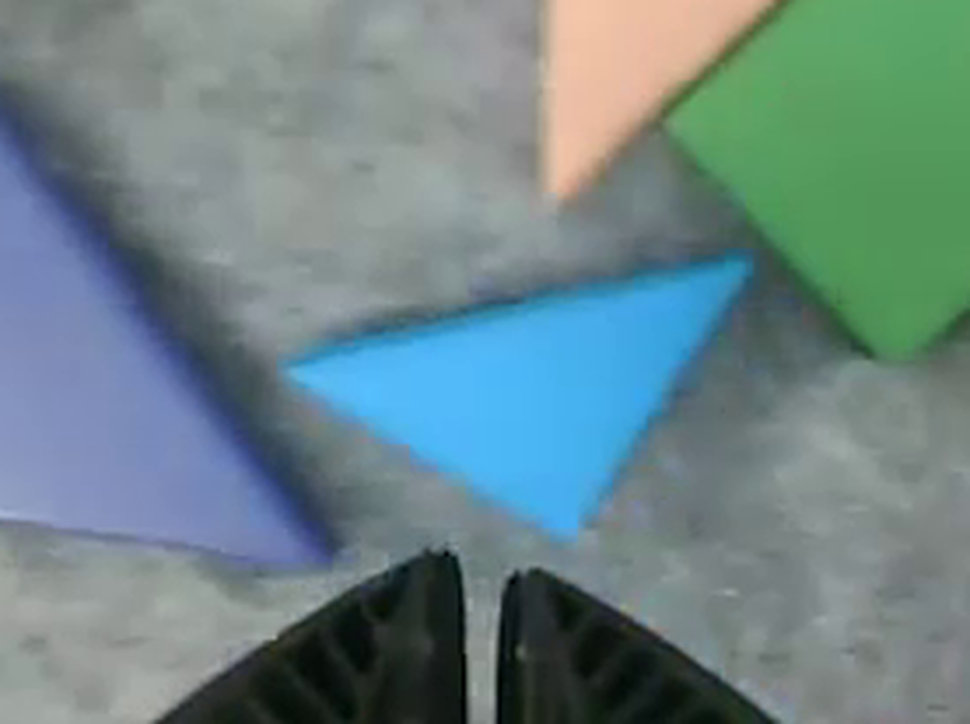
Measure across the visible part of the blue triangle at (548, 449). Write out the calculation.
Actual span ≈ 2.5 cm
Edges: (515, 302), (568, 537)
Span in pixels = √((568 - 515)² + (537 - 302)²) = 241 px
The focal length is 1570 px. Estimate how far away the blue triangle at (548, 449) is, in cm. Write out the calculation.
Distance from the camera = focal length × actual span / span in pixels = 1570 × 2.5 / 241 = 16.3 cm
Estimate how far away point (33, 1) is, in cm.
15.9
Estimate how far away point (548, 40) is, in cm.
16.1
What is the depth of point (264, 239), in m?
0.164
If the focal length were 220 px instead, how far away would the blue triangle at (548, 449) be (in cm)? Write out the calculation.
Distance from the camera = focal length × actual span / span in pixels = 220 × 2.5 / 241 = 2.3 cm
